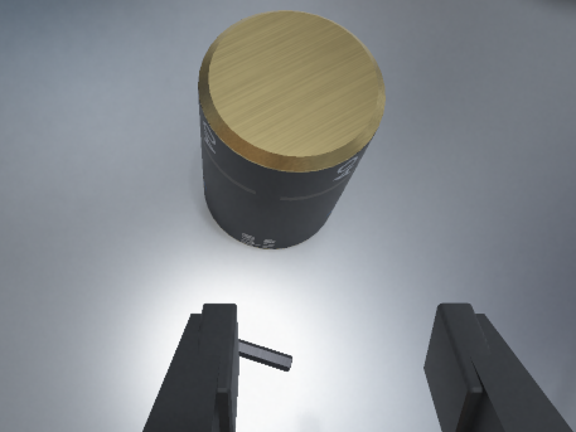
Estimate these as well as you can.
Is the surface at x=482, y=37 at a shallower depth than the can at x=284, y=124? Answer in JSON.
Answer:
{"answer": false}
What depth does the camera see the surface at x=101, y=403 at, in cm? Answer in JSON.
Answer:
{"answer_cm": 26.7}
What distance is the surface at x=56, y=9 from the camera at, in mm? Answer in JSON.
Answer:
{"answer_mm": 339}
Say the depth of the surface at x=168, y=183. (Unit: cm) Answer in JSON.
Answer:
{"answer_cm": 30.8}
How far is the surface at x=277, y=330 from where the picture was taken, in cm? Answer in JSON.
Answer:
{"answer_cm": 28.9}
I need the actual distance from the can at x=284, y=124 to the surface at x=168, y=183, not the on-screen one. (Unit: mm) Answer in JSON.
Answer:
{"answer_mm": 124}
